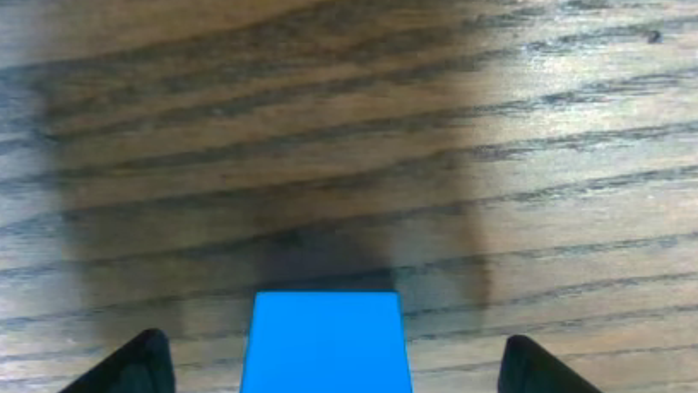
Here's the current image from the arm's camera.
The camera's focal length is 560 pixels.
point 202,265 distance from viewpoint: 3.9 inches
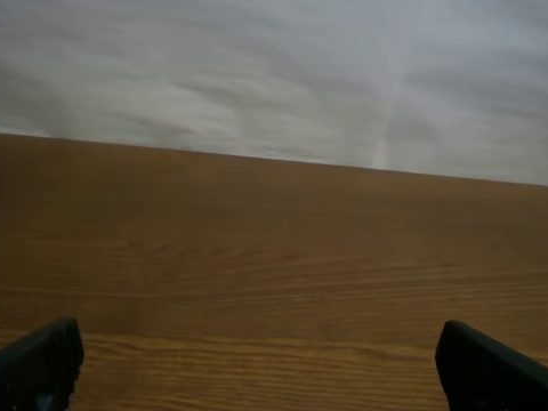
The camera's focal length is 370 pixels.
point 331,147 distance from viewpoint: 25.9 inches
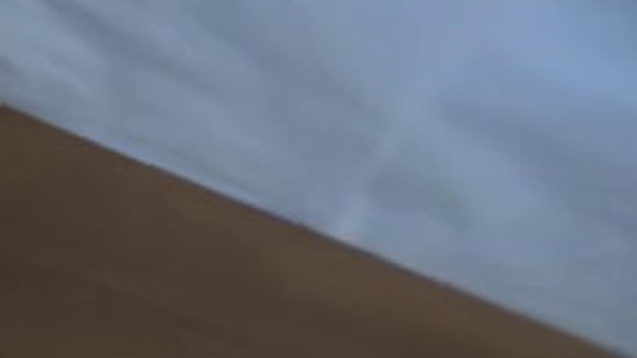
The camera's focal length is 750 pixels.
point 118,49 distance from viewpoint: 23.8 inches
